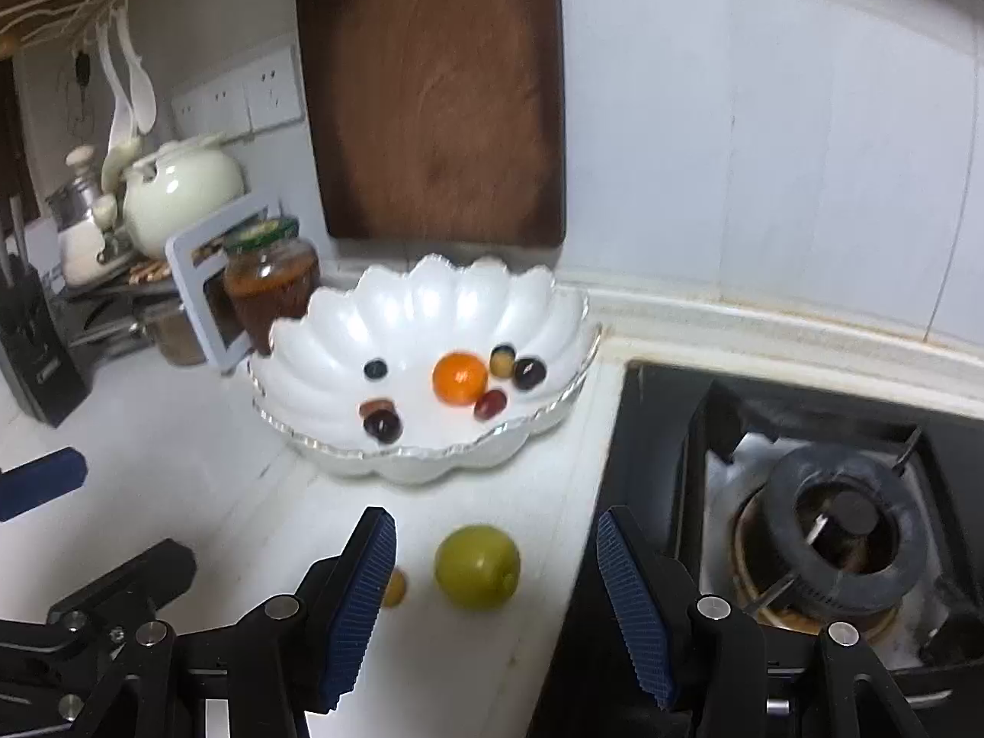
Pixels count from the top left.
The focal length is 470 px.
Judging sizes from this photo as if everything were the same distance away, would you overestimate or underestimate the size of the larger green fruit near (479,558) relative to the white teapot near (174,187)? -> overestimate
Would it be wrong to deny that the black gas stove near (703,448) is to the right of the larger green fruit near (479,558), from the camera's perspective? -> yes
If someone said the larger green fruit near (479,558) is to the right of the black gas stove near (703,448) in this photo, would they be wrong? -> yes
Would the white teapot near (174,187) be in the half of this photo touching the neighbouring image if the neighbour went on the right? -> no
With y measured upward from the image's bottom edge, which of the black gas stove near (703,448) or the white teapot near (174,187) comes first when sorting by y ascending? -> the black gas stove
